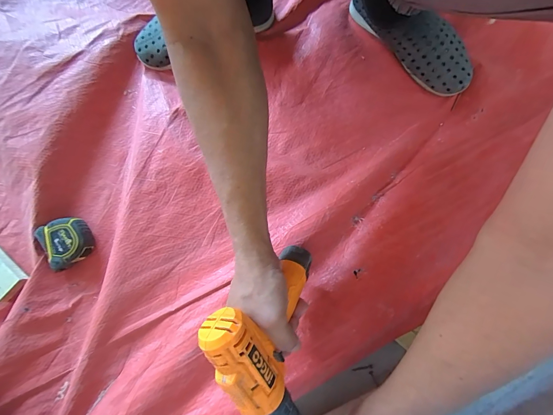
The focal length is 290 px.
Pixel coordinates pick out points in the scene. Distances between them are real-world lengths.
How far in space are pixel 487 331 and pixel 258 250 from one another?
8.62 inches

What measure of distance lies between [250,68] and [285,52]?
281 millimetres

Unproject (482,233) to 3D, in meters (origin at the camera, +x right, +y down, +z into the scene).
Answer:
(0.179, 0.023, 0.250)

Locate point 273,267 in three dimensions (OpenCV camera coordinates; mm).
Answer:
(-4, 70, 334)

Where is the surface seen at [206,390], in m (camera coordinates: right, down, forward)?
(-0.101, 0.265, 0.416)

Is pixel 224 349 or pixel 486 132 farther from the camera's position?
pixel 486 132

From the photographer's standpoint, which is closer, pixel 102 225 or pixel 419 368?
pixel 419 368

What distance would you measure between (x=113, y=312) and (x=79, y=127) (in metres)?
0.310

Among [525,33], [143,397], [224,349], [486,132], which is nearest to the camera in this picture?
[224,349]

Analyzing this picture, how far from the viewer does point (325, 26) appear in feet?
1.785

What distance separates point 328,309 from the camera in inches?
16.98

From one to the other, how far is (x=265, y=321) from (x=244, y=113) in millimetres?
225

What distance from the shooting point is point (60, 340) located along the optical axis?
0.440 metres

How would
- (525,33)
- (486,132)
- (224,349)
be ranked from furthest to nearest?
(525,33) → (486,132) → (224,349)

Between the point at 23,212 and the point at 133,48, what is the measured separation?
0.347 meters

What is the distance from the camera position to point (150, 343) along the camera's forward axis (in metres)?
0.430

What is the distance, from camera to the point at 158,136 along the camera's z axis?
483mm

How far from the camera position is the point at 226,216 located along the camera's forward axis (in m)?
0.329

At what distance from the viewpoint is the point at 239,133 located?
311 mm

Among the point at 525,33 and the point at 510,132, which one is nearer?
the point at 510,132

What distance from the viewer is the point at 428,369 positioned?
27.8cm

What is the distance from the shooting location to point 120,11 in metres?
0.550

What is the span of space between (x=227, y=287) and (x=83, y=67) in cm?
45.5
